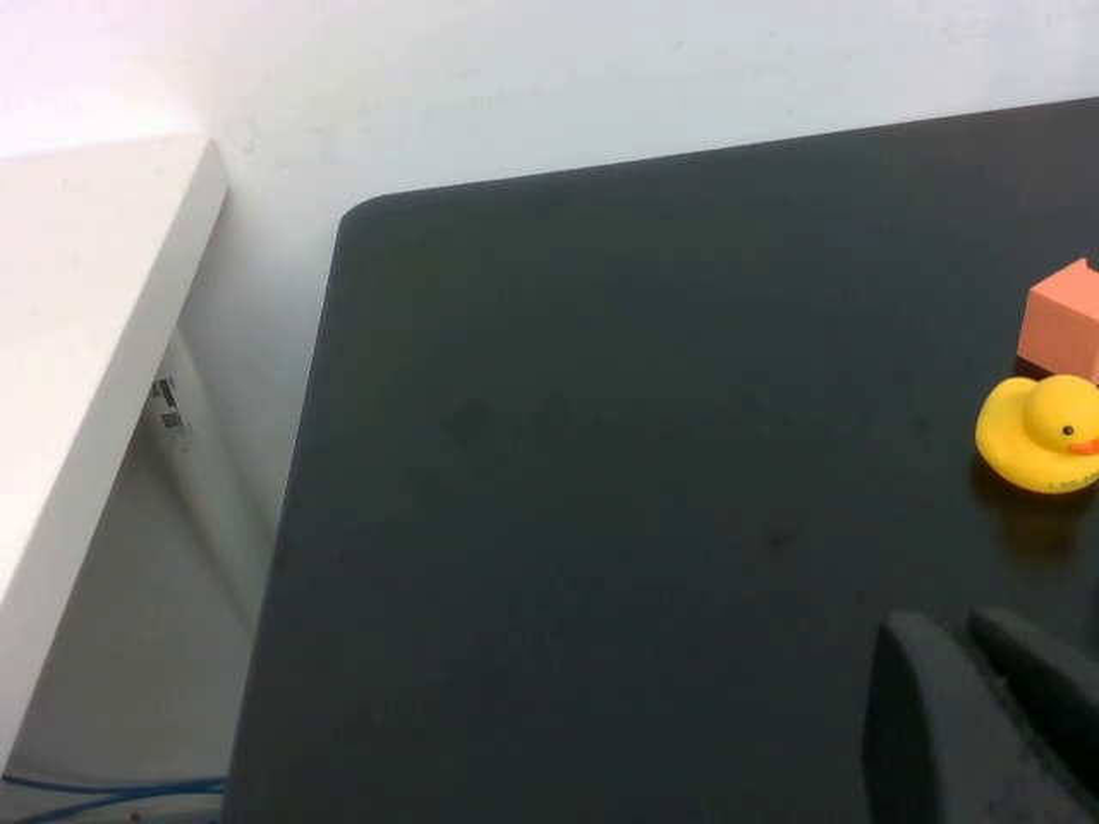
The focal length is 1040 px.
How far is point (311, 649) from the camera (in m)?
0.409
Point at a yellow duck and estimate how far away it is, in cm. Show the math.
Pixel: (1034, 438)
Endpoints: (1037, 381), (1037, 491)
Apparent span = 491 - 381 = 110 px
Real span ≈ 4.5 cm
Distance from the camera = focal length * real span / apparent span = 1040 * 4.5 / 110 = 42.5 cm
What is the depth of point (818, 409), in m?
0.483
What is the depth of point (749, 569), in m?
0.414
